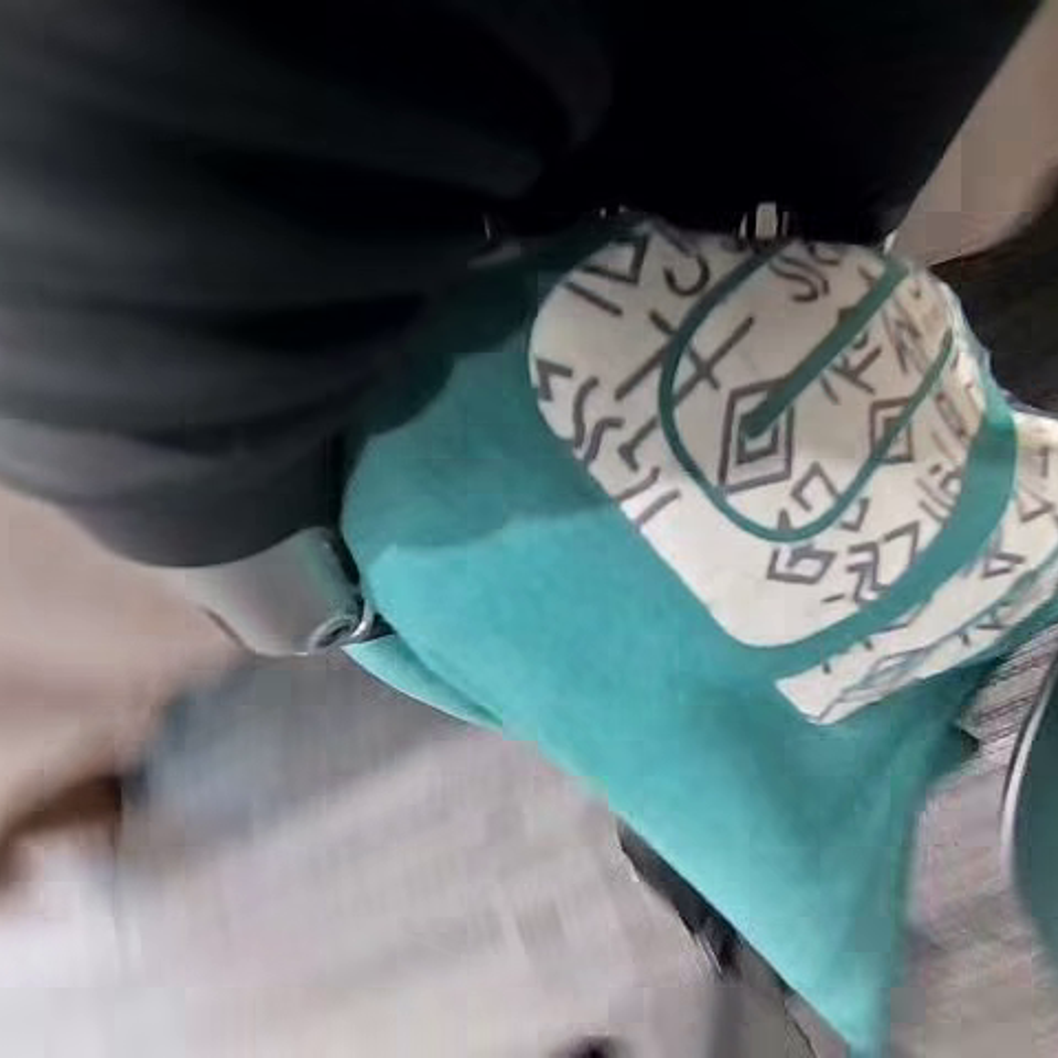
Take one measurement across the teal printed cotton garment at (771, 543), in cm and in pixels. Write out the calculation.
Physical span ~ 8.0 cm
Edge pixels: (587, 781), (957, 305)
Span in pixels = sqrt((957 - 587)**2 + (781 - 305)**2) = 603 px
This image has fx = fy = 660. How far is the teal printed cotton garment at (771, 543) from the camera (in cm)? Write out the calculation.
Distance = focal length * physical span / span in pixels = 660 * 8.0 / 603 = 8.8 cm
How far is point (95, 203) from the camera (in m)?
0.045
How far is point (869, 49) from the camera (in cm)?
6.3
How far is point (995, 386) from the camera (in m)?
0.092
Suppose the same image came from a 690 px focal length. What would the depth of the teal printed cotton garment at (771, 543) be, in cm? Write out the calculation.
Distance = focal length * physical span / span in pixels = 690 * 8.0 / 603 = 9.2 cm
